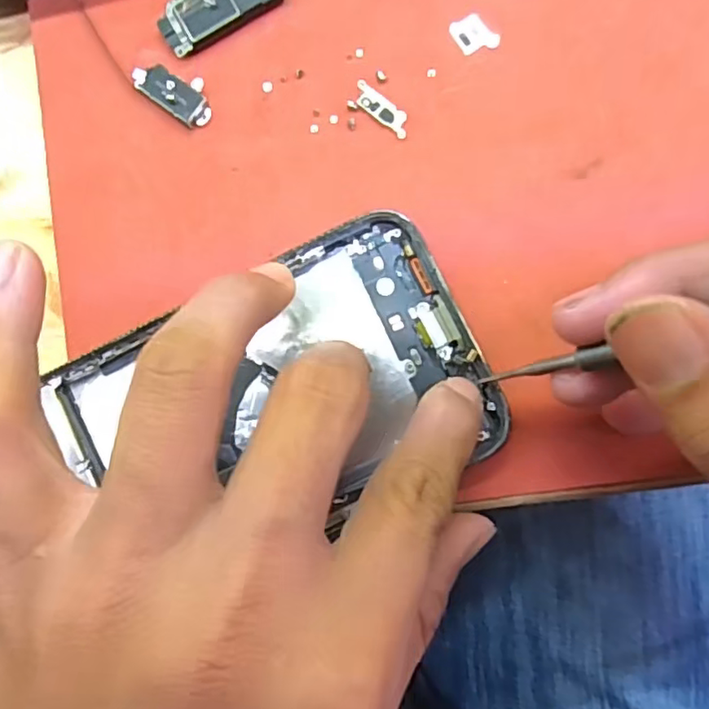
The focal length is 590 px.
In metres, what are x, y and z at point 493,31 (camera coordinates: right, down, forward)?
(0.042, -0.097, 0.175)

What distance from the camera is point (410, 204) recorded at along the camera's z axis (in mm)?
173

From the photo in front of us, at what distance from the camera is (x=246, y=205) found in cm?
17.9

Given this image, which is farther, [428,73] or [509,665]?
[509,665]

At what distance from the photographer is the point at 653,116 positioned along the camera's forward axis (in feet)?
0.57

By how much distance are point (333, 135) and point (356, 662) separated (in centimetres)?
14.2

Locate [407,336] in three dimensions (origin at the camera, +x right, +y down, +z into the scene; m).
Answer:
(0.016, -0.005, 0.173)

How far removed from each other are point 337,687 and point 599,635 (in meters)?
0.25

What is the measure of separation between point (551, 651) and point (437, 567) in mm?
206

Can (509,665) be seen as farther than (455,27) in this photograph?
Yes

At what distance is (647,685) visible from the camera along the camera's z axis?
0.29 metres

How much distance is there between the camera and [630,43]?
17.4 cm

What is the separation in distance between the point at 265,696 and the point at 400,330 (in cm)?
10.4

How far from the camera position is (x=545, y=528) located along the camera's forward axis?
1.010 feet

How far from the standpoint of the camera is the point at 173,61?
0.583 feet

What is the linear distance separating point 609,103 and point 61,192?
168 millimetres

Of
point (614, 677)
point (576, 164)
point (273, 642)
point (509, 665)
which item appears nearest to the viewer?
point (273, 642)

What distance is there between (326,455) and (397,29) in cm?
13.7

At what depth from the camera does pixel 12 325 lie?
115 mm

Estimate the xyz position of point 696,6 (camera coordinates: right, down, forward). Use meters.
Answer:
(0.101, -0.103, 0.174)

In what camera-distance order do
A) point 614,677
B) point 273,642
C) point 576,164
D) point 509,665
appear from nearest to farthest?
point 273,642, point 576,164, point 614,677, point 509,665

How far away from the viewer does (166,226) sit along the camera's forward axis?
0.591 ft

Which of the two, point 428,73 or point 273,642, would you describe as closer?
point 273,642
